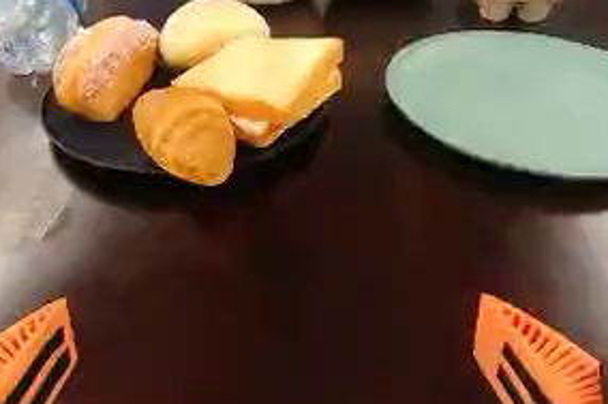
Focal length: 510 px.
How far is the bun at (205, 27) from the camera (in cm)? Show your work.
Real size ≈ 10.1 cm
Edges: (159, 47), (252, 8)
Size in the image = √((252 - 159)² + (47 - 8)²) = 101 px
Depth = focal length · real size / size in the image = 510 · 10.1 / 101 = 51.0 cm
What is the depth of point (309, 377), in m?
0.26
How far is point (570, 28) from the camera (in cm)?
59.8
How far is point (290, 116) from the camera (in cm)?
39.6
